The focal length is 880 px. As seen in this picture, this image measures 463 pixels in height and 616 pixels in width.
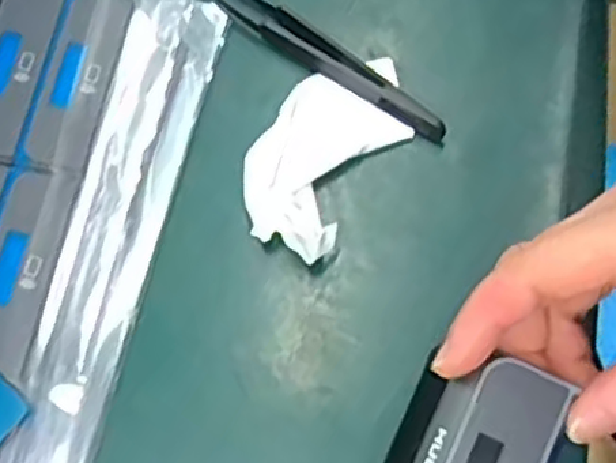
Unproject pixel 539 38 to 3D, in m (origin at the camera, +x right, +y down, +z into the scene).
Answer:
(0.091, -0.076, 0.346)

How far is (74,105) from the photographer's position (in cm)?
32.5

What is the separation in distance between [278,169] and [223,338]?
63 millimetres

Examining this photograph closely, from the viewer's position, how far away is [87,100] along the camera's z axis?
1.067ft

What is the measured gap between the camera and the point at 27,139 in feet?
1.052

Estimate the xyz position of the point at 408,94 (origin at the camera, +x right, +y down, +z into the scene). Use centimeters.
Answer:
(3.9, -5.3, 33.5)

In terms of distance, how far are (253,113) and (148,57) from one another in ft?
0.147

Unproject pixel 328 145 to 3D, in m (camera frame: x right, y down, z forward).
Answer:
(0.008, -0.032, 0.324)

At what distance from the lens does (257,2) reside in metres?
0.346

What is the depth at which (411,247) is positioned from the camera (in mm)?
322

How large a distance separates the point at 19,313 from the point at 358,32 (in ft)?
0.545

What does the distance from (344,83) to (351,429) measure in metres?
0.129

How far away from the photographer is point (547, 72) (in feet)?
1.117

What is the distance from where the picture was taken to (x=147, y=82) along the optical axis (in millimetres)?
330

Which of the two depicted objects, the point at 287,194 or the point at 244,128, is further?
the point at 244,128

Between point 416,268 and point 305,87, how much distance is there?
80 millimetres

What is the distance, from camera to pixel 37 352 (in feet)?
0.989

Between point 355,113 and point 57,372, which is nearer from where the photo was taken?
point 57,372

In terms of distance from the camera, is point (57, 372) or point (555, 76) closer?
point (57, 372)

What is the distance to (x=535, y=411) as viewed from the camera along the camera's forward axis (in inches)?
10.14

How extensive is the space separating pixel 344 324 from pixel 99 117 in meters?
0.118
